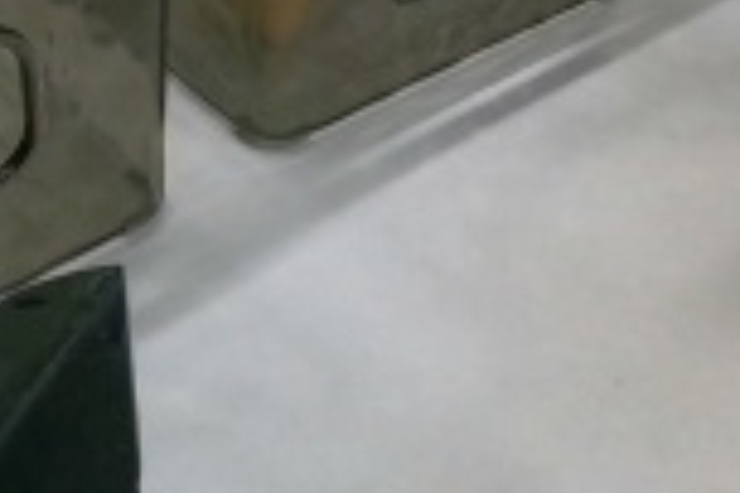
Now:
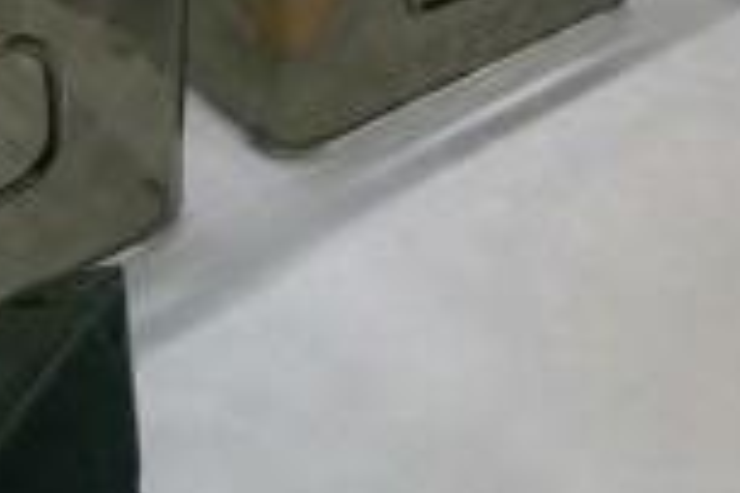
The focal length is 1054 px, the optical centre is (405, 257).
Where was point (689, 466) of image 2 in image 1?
[678, 457]
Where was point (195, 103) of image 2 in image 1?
[177, 94]
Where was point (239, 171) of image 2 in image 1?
[222, 162]
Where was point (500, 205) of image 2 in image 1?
[488, 195]
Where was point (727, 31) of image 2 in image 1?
[719, 18]
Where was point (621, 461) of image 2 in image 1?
[610, 453]
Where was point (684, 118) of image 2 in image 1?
[674, 106]
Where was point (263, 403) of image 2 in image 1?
[248, 397]
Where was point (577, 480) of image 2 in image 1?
[566, 473]
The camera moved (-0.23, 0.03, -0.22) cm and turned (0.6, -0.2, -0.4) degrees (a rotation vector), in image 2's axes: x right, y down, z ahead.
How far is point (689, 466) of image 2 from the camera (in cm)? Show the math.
Same point in image 1: (678, 457)
Lens distortion: small
With the camera's turn undone = (678, 457) rotated by (-0.6, 0.2, 0.4) degrees = (681, 471)
Shift in x = 681 - 689 = -8 px, too small to triangulate
Depth by eye ~ 20.9 cm
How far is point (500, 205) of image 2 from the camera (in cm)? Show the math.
Same point in image 1: (488, 195)
Lens distortion: small
With the camera's turn undone = (488, 195) rotated by (-0.6, 0.2, 0.4) degrees = (492, 207)
Shift in x = 492 - 500 = -8 px, too small to triangulate
Depth by eye ~ 25.8 cm
